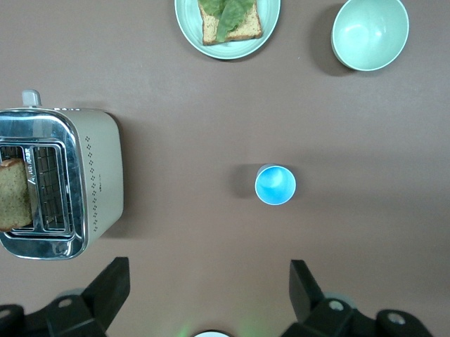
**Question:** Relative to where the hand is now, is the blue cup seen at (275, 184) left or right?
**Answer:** My answer: right.

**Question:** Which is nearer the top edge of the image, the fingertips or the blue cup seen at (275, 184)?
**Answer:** The blue cup seen at (275, 184) is nearer the top of the image than the fingertips.

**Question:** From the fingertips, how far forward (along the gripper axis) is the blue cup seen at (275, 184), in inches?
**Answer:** The blue cup seen at (275, 184) is 17.0 in ahead.

